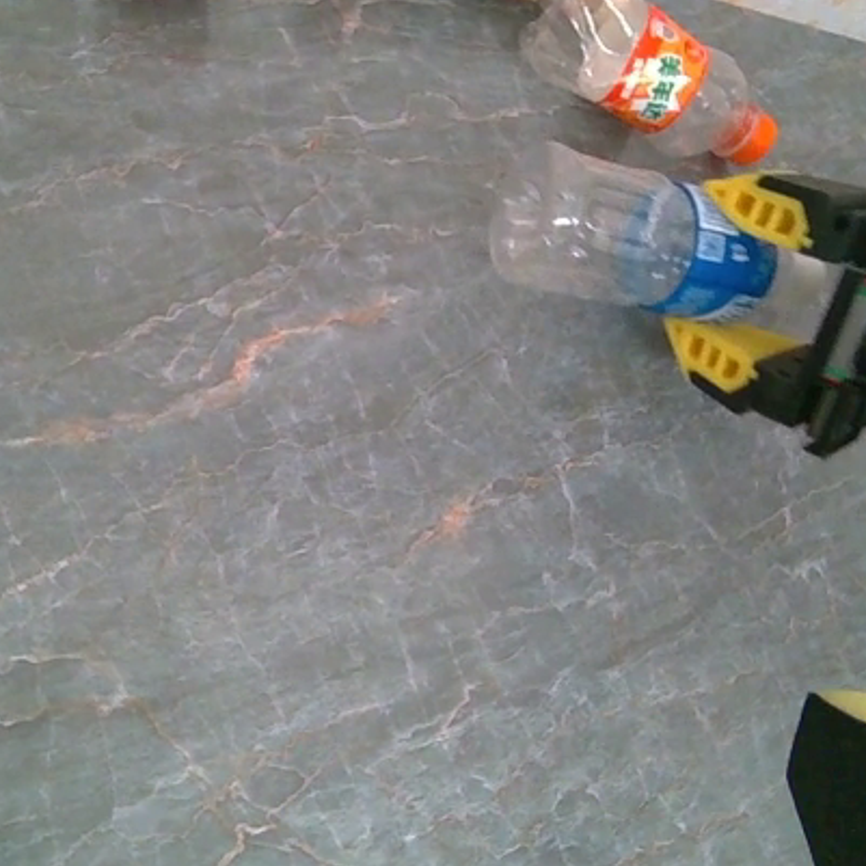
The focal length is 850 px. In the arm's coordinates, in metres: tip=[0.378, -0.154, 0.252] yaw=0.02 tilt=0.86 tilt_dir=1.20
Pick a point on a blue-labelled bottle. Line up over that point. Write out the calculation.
Blue-labelled bottle: pixel (631, 251)
Where the gripper would land: (113, 719)
Offset right in the image ≈ 0.191 m
Offset up in the image ≈ 0.188 m
Image right, in the arm's axes = (cos(yaw), sin(yaw)) = (cos(0.02), sin(0.02)) = (1.000, 0.020)
Image up, in the arm's axes = (-sin(yaw), cos(yaw)) = (-0.020, 1.000)
Move = offset right * image right + offset up * image up = 0.191 * (1.000, 0.020) + 0.188 * (-0.020, 1.000) = (0.187, 0.192) m
New position = tip + move = (0.378, -0.154) + (0.187, 0.192) = (0.565, 0.038) m
Distance to move = sqrt(0.187^2 + 0.192^2) = 0.268 m
Lined up already (within 0.02 m)? 0.268 >= 0.02, so no
